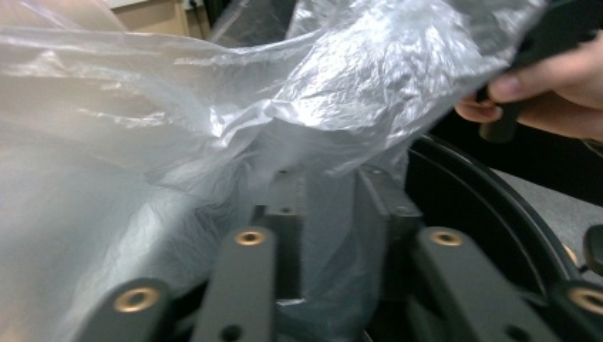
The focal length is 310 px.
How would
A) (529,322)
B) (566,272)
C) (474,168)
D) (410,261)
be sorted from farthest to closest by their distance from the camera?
(474,168) > (566,272) > (410,261) > (529,322)

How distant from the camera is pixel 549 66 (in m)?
0.168

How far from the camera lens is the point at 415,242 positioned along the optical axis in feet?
0.233

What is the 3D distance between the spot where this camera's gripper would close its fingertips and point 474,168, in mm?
134

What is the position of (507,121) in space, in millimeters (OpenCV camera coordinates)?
(146, -35, 218)

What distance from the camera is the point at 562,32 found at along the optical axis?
0.156 m

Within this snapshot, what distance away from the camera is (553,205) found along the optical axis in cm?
121.7

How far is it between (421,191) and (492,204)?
5.7 centimetres

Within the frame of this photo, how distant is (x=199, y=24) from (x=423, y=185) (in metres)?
1.956

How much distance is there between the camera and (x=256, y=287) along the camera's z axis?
5.6cm

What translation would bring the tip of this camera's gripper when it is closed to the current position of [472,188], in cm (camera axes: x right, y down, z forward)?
(10.3, 0.4, 8.8)

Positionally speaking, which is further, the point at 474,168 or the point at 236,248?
the point at 474,168

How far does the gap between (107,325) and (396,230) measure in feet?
0.199

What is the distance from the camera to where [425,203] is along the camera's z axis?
241 mm

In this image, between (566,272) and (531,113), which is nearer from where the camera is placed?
(566,272)

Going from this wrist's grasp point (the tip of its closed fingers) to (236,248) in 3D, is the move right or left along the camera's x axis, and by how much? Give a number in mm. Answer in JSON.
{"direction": "left", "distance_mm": 23}

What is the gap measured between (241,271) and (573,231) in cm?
148.2

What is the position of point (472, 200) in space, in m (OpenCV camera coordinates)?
(0.113, 0.019, 0.203)

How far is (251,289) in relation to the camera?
0.055 meters

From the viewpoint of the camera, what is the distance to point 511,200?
17.8 cm

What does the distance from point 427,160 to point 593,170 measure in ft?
4.365

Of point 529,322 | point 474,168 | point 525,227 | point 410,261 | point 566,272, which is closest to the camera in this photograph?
point 529,322

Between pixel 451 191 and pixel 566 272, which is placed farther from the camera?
pixel 451 191

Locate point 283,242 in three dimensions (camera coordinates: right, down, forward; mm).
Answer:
(-4, 17, 74)

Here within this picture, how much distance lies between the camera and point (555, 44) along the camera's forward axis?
0.161 metres

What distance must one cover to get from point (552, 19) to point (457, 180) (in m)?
0.102

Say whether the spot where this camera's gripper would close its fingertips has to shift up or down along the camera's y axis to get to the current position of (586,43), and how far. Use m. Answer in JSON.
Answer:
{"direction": "up", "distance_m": 0.075}
